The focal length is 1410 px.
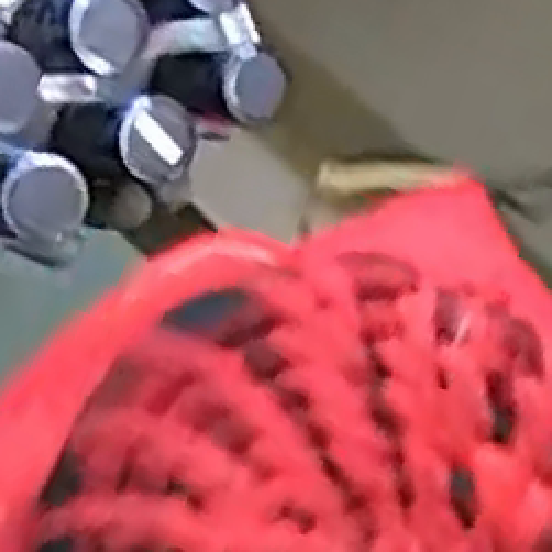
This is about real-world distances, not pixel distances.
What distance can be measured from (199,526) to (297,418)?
0.065m

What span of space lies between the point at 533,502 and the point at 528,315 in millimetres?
92

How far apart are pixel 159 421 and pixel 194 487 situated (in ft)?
0.108

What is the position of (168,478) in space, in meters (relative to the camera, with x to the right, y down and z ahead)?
(-0.048, 0.089, 0.628)

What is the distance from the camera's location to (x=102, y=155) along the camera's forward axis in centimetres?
46.9

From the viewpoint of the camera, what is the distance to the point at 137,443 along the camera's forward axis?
0.629 meters

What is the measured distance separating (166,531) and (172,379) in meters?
0.066

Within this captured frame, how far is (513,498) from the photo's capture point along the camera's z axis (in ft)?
2.102

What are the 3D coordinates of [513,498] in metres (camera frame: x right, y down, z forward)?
(0.106, 0.099, 0.641)

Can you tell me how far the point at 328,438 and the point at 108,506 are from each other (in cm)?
10.4

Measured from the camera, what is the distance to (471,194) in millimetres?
734

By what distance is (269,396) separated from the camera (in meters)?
0.638

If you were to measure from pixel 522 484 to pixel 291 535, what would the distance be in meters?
0.107

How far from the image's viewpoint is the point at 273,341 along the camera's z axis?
0.644 meters

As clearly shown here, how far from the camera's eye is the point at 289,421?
0.636 m

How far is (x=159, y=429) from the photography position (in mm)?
631

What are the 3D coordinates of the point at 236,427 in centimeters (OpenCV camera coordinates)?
(-1.8, 6.7, 63.2)

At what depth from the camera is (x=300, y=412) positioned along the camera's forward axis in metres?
0.641
